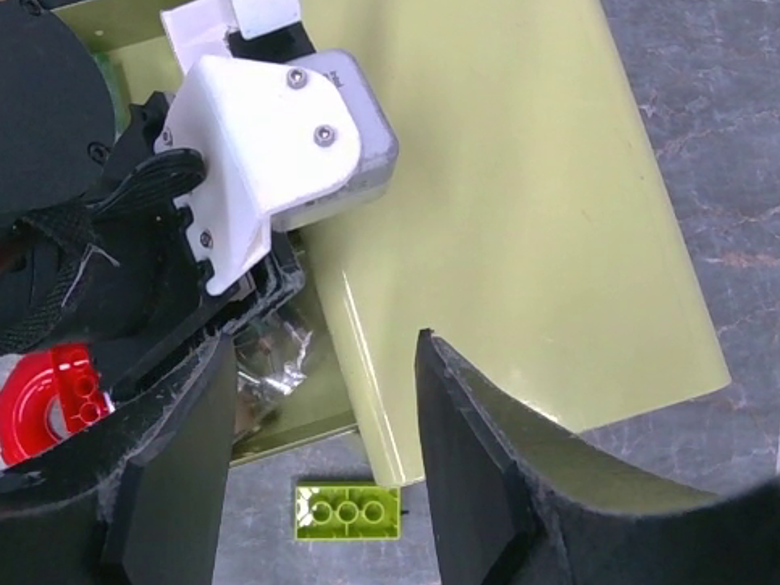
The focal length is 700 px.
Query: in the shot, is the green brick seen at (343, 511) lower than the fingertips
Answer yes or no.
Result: yes
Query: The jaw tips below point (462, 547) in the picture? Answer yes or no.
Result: no
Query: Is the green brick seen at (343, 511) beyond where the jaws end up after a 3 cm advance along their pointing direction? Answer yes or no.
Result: yes
